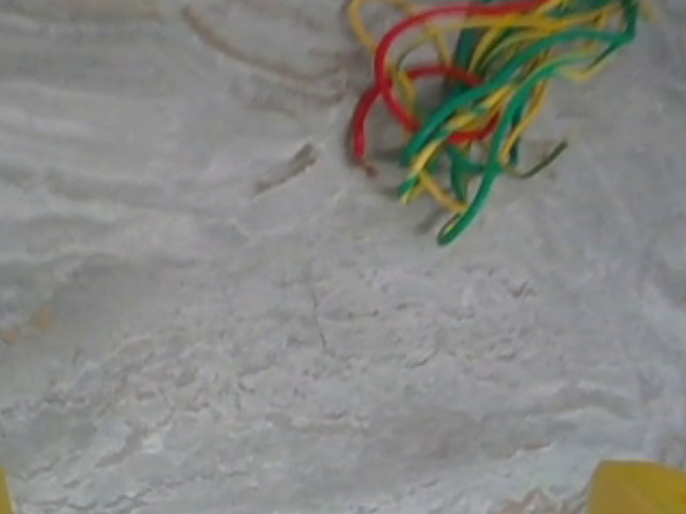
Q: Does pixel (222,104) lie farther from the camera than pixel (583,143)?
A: No.
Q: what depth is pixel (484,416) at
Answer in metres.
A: 0.253
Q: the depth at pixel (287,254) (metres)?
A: 0.220
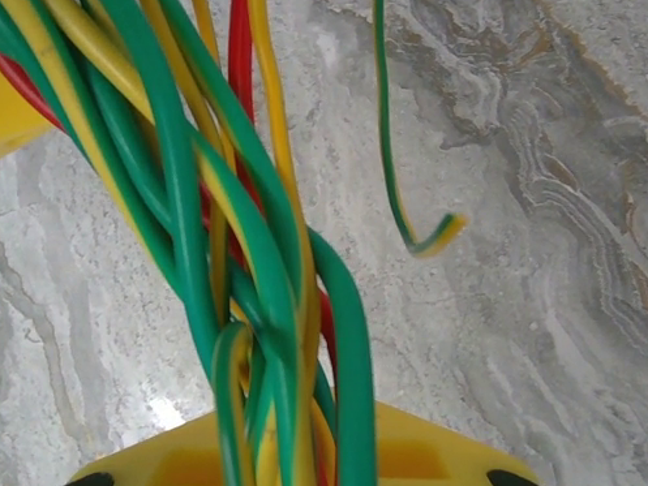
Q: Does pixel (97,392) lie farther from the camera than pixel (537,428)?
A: Yes.
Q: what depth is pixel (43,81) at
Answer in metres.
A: 0.056
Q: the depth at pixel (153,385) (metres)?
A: 0.195
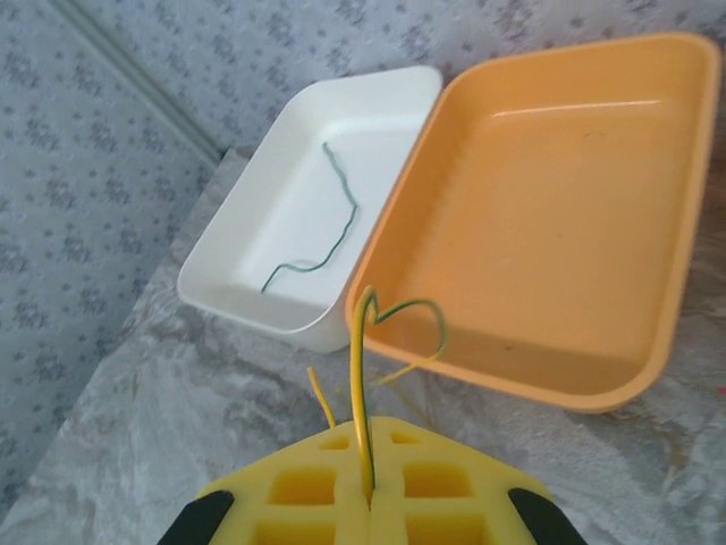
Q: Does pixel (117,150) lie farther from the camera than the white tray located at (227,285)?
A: Yes.
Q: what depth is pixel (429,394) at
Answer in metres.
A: 0.397
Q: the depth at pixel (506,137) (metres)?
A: 0.505
